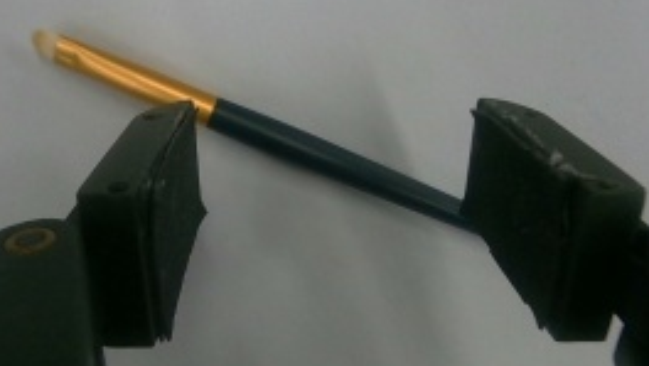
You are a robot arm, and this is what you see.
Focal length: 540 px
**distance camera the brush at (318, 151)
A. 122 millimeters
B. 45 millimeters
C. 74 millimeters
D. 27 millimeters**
A

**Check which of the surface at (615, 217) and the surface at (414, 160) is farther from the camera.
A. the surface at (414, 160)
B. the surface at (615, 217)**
A

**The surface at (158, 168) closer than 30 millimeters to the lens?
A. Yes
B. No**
B

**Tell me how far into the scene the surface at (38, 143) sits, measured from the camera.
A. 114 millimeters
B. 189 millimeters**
A

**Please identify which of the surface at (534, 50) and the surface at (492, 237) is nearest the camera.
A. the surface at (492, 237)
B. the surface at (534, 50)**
A

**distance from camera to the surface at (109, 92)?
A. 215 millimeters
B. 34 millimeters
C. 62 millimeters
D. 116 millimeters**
D

